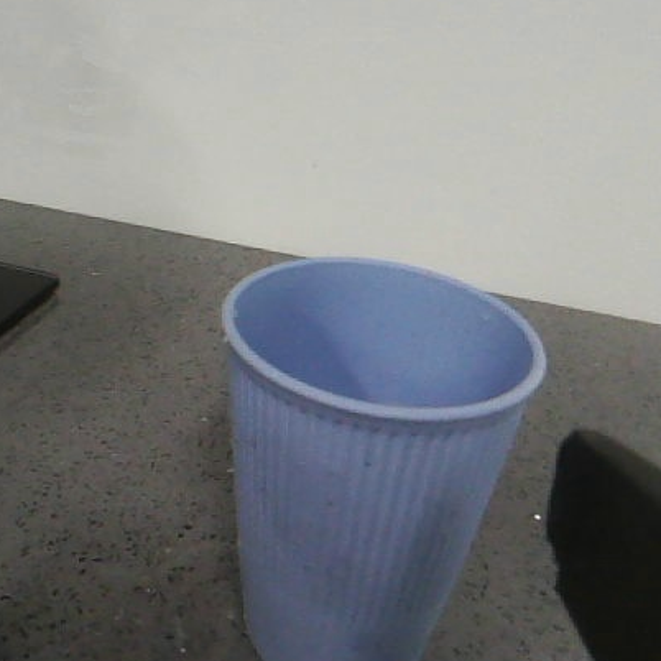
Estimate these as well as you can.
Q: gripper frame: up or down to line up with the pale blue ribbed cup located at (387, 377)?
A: Down
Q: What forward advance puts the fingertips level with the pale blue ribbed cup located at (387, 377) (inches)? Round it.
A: Roughly 5 inches
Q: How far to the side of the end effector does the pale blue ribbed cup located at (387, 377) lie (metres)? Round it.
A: Right 0.04 metres
